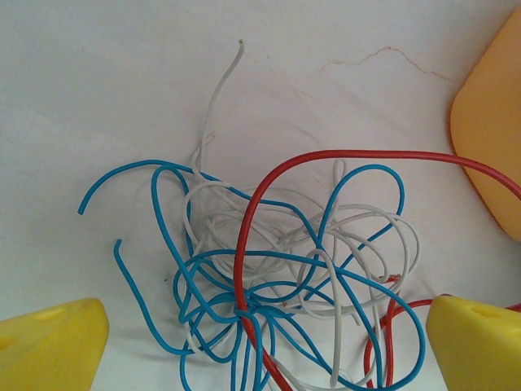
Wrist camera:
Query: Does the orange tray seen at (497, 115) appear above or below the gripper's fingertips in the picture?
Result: The orange tray seen at (497, 115) appears above the gripper's fingertips in the picture.
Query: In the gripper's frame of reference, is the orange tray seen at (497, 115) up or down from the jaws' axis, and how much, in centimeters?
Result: It's 3.2 cm up in the gripper's frame.
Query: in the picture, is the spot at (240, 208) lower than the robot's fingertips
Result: No.
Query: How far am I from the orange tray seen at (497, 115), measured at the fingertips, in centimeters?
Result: Estimated at 19.4 cm.
